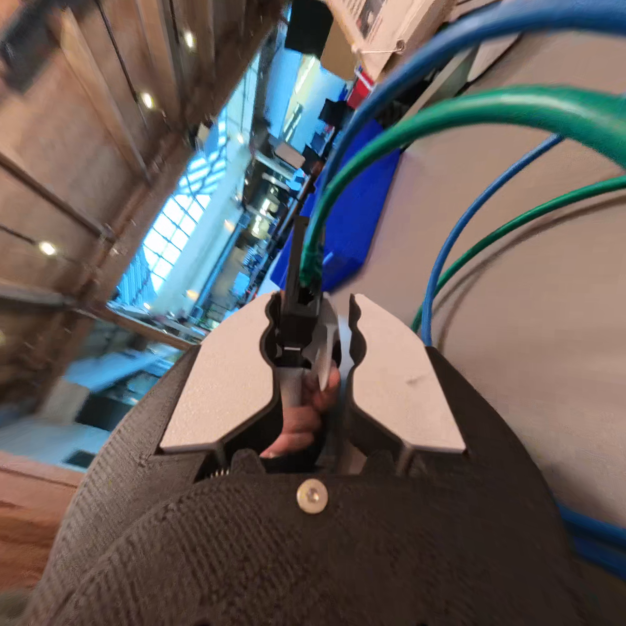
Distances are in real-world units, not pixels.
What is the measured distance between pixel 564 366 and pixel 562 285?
0.140 feet

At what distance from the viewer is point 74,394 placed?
4.444m

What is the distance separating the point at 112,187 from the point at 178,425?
574.1 cm

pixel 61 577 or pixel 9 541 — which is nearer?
pixel 61 577

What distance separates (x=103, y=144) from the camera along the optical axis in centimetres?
370.3

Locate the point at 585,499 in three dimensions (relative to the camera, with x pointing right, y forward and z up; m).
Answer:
(0.095, 0.092, -0.065)

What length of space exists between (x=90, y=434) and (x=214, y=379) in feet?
19.588

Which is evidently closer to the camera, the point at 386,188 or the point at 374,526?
the point at 374,526

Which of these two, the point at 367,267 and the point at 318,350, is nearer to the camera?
the point at 318,350

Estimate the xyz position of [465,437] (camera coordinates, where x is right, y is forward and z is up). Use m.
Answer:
(0.038, 0.065, -0.031)

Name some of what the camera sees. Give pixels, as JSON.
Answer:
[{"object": "green cord", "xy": [313, 257]}]

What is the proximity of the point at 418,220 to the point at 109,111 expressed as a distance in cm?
457.7

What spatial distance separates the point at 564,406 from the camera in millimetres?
109

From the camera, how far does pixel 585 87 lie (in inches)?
6.86

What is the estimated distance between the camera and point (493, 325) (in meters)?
0.155

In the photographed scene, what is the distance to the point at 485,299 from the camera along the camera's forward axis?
168 mm

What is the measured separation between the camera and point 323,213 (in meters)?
0.123

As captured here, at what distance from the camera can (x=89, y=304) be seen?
4.512m
